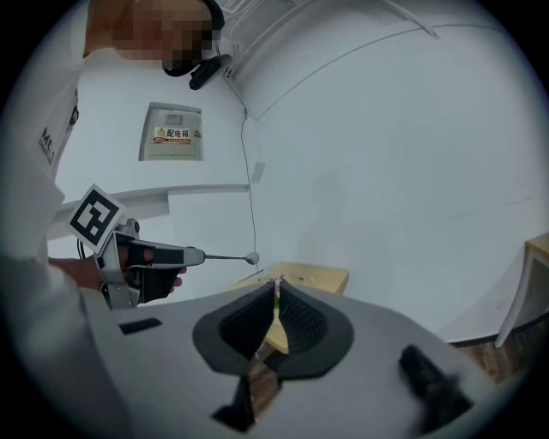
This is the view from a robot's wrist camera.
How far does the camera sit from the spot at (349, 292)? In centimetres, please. 74.7cm
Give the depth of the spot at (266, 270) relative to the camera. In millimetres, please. 1000mm
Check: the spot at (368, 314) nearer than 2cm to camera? No
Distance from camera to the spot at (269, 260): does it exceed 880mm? Yes
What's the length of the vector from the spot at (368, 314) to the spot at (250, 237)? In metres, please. 1.118m
